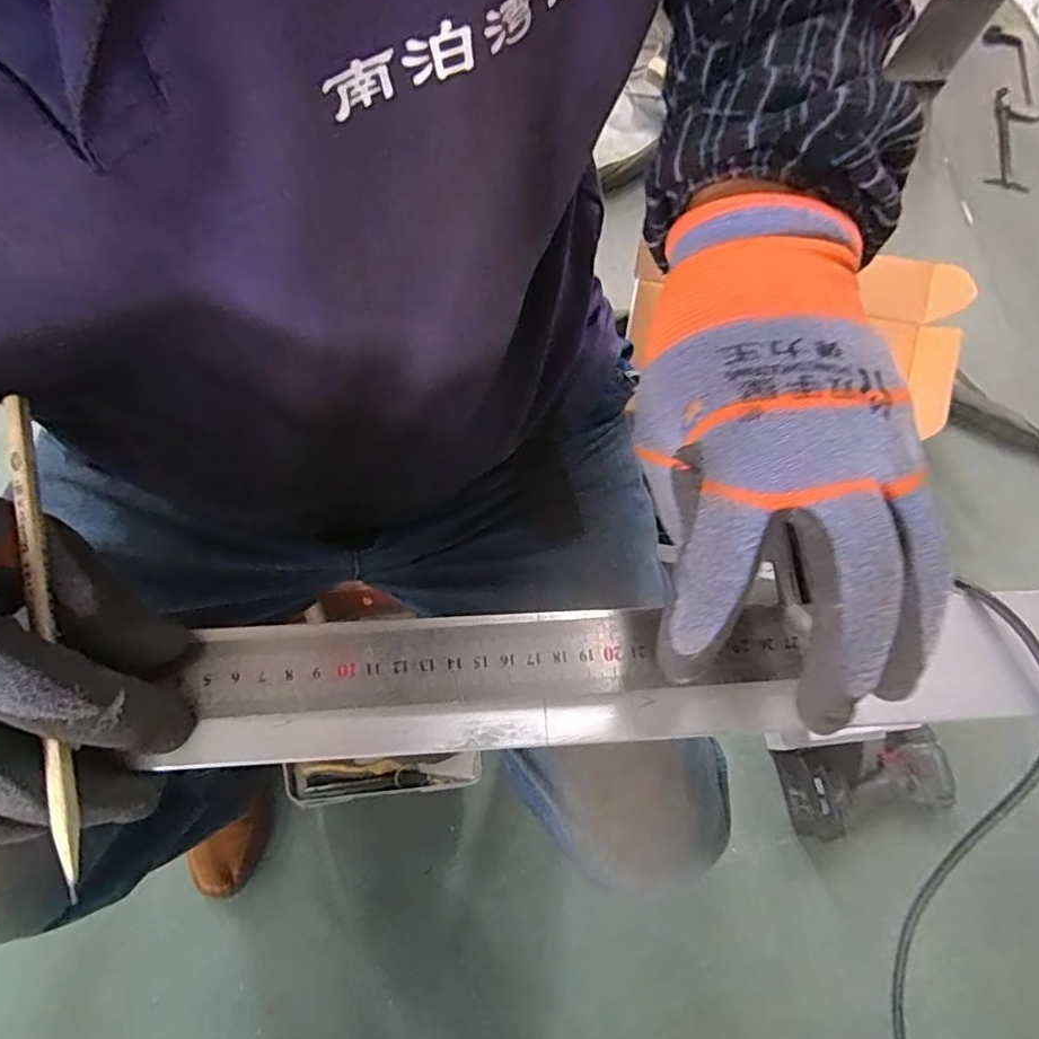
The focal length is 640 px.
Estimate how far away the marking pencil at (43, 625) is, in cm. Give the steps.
Opposite edges: (15, 395), (72, 899)
Actual span across the line of sight ≈ 16.8 cm
Span in pixels = √((72 - 15)² + (899 - 395)²) = 507 px
Distance from the camera = focal length × actual span / span in pixels = 640 × 16.8 / 507 = 21.2 cm
